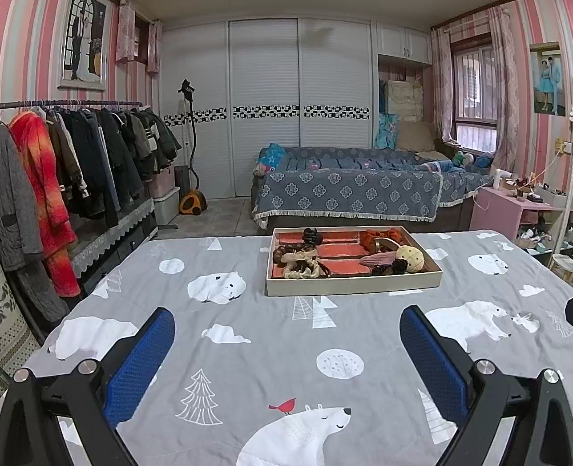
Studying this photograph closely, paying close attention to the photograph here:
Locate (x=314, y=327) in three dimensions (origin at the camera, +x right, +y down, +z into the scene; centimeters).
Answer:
(4.2, 14.1, 39.4)

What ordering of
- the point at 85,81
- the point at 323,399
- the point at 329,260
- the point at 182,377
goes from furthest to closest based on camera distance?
1. the point at 85,81
2. the point at 329,260
3. the point at 182,377
4. the point at 323,399

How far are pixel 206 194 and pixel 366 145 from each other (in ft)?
7.653

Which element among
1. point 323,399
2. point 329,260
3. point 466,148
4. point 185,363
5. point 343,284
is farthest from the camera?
point 466,148

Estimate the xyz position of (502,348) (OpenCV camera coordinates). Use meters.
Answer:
(0.322, 0.173, 0.289)

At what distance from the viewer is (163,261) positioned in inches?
22.83

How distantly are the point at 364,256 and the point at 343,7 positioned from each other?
3.713 m

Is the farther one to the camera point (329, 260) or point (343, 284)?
point (329, 260)

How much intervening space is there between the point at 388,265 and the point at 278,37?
11.909ft

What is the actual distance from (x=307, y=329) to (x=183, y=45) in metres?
3.959

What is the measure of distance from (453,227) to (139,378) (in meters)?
2.304

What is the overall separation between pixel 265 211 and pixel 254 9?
2.997 metres

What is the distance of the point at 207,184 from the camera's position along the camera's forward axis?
12.060 ft

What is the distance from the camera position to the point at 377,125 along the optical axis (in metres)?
3.490

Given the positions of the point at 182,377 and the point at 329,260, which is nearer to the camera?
the point at 182,377

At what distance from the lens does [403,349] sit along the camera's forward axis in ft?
1.096

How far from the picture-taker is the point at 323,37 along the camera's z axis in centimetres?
298.5

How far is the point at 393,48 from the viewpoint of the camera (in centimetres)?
302.1

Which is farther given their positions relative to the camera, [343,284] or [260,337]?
[343,284]

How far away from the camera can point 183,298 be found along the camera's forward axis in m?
0.458

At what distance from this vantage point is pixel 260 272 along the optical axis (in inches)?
21.39

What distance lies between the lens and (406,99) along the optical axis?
3406 millimetres

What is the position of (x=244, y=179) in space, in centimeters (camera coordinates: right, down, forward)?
(-57.5, -73.7, 369.6)
